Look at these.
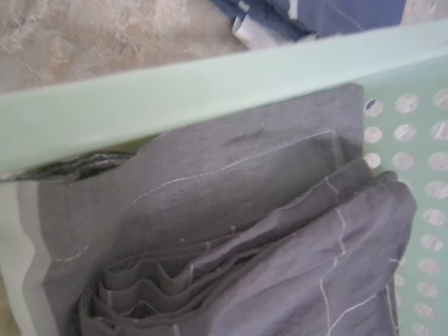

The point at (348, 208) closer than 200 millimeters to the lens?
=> Yep
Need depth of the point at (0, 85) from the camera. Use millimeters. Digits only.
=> 92
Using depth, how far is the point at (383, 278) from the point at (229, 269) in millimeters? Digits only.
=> 107
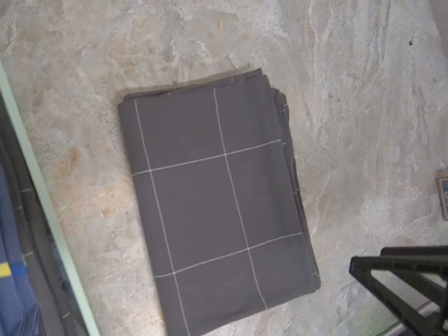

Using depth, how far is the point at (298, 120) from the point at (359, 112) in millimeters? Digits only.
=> 92
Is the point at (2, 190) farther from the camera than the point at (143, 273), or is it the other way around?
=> point at (143, 273)
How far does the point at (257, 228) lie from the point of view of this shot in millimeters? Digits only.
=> 310
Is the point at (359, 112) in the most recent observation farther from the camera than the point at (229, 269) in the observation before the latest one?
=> Yep
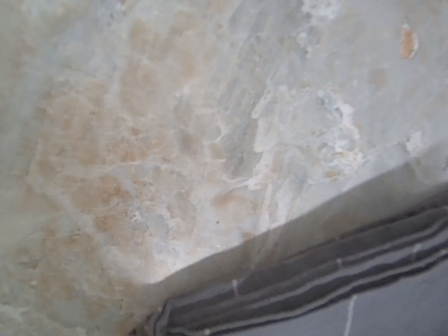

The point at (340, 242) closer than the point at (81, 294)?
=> Nope
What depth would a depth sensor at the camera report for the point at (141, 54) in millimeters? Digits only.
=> 74
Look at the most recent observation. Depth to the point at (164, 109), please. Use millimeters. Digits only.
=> 79
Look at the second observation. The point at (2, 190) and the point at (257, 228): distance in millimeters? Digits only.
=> 249
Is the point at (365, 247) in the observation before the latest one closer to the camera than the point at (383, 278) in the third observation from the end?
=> Nope
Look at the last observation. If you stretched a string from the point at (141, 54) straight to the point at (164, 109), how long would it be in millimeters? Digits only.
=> 15
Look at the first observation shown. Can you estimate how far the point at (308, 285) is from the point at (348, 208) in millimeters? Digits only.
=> 39
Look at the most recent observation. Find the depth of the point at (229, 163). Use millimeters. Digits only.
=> 91
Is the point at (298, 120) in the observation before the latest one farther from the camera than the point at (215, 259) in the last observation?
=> Yep
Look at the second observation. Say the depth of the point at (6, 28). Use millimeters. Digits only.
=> 221
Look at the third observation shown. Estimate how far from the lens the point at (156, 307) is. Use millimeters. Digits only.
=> 86
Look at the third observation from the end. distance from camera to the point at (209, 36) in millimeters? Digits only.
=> 152
